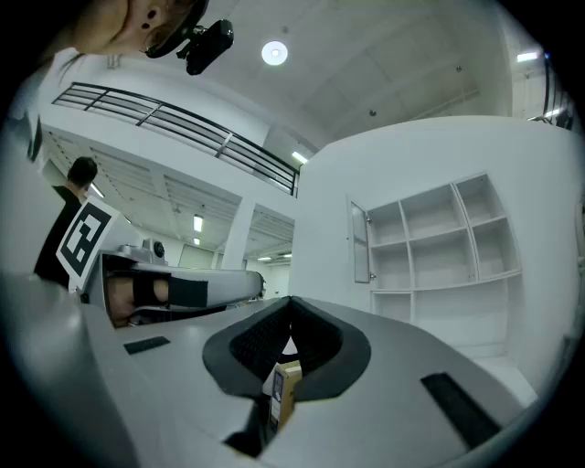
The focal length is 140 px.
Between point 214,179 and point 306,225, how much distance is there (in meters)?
1.436

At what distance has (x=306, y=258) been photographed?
1800 millimetres

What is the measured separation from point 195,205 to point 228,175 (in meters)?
1.325

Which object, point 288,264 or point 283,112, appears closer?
point 283,112

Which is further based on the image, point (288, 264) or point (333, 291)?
point (288, 264)

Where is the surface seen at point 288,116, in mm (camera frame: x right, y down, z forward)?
(-110, -2695, 2704)

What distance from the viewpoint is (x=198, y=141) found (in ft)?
5.703

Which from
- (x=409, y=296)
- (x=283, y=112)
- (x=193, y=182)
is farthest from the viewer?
(x=283, y=112)

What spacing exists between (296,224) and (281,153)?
6.896ft

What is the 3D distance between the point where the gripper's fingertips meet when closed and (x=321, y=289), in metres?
1.512

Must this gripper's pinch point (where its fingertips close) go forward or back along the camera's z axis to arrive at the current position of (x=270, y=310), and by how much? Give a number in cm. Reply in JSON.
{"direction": "back", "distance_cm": 2.1}

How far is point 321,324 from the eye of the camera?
0.073 metres

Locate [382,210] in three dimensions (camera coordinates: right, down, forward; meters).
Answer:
(0.724, -0.165, 1.000)

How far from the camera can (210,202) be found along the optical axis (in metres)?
2.353

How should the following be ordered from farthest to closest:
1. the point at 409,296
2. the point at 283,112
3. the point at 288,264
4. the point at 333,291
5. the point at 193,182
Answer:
the point at 288,264, the point at 283,112, the point at 193,182, the point at 333,291, the point at 409,296

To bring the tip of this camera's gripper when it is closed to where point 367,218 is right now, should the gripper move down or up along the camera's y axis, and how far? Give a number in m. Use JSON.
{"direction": "up", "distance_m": 0.149}

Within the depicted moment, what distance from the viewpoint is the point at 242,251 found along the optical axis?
66.63 inches

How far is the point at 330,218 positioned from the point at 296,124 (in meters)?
2.646

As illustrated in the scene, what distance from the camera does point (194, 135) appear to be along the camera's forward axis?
67.60 inches

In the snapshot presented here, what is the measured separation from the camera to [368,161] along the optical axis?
1434 millimetres

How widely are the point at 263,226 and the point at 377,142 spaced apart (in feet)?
8.411

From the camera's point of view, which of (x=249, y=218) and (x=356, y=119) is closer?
(x=249, y=218)

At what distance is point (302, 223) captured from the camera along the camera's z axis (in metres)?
2.123

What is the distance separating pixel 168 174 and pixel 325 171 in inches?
90.50

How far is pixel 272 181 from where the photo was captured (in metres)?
2.581

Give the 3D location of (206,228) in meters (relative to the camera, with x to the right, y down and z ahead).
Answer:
(-2.412, -0.082, 3.469)

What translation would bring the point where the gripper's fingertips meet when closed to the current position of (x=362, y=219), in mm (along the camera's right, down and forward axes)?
(521, -136, 855)
